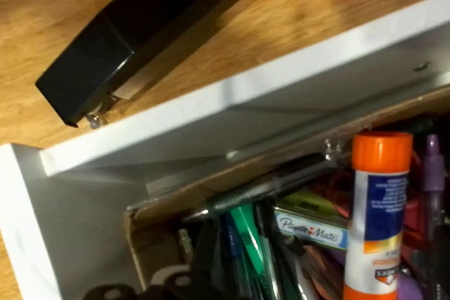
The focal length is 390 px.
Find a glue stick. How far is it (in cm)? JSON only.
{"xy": [381, 148], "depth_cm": 17.0}
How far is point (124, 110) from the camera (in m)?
0.663
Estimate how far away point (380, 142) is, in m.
0.170
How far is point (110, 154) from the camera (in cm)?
18.0
